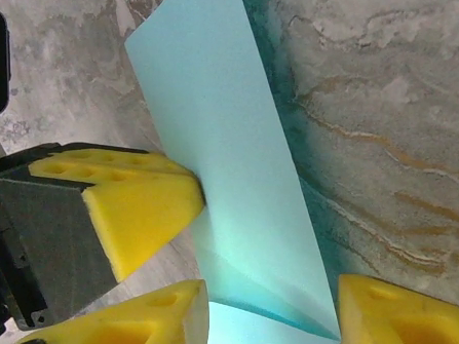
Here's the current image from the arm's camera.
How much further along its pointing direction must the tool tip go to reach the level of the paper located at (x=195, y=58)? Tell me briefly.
5.4 centimeters forward.

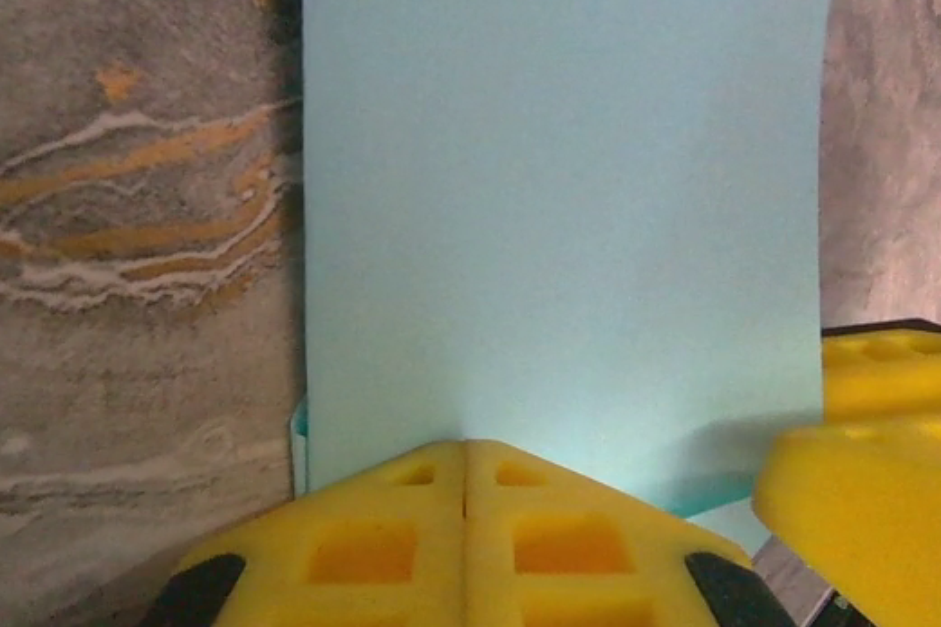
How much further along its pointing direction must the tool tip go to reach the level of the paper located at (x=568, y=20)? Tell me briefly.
1.3 centimeters forward.

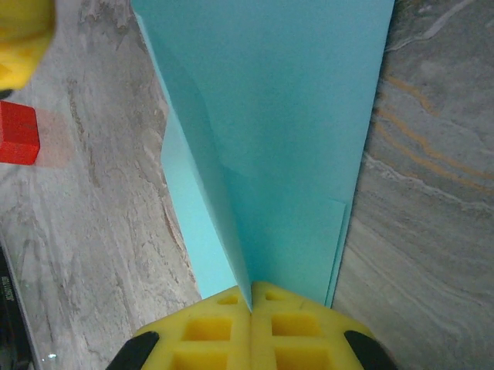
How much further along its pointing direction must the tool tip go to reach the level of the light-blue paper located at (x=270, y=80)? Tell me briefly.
2.6 centimeters forward.

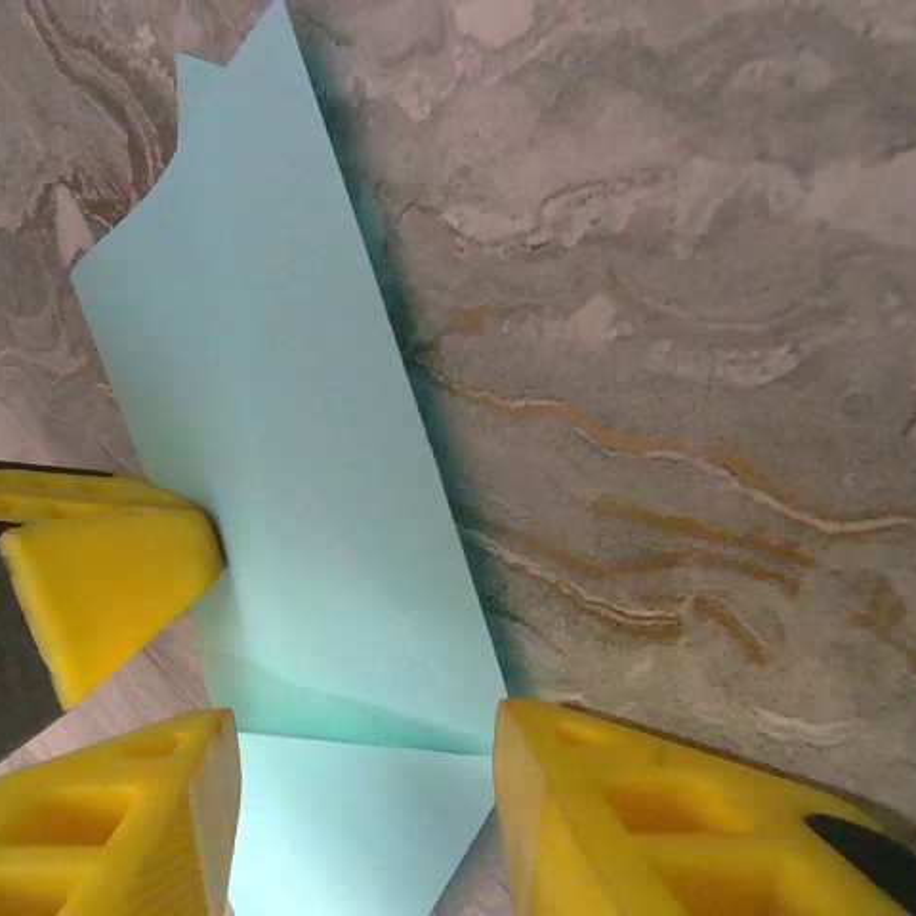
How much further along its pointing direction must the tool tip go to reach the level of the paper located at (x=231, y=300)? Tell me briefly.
5.7 centimeters forward.

